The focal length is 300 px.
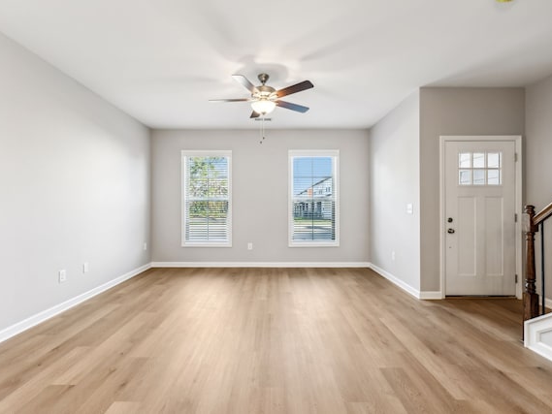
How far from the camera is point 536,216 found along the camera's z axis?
2751 mm

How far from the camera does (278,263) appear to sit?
20.1ft

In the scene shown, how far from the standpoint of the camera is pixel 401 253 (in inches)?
187

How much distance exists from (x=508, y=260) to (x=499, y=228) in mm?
448

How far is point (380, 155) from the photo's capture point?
5.59 metres

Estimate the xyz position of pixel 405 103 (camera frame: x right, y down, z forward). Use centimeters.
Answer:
(193, -155, 454)

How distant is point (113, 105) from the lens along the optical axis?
4.70 meters

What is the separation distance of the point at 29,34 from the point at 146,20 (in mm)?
1188

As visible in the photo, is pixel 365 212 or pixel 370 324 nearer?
pixel 370 324

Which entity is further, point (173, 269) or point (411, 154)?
point (173, 269)

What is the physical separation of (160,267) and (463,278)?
206 inches

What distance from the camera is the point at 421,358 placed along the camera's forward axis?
2.45 metres

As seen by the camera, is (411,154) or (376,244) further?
(376,244)

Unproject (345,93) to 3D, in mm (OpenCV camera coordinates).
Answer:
(972, -1587, 4253)

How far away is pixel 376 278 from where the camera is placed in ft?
17.2

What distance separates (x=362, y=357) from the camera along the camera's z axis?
8.03 ft

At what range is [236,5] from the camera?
7.91ft

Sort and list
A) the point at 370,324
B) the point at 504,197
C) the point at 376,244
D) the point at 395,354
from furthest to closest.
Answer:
the point at 376,244 → the point at 504,197 → the point at 370,324 → the point at 395,354

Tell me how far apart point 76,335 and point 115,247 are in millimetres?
2122

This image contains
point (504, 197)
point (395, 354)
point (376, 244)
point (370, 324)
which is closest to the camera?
point (395, 354)

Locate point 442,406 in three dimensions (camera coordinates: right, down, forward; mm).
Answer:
(1004, 1205, 1845)

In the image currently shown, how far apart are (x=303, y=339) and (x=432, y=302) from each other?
6.86 ft

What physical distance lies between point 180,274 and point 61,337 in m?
2.68
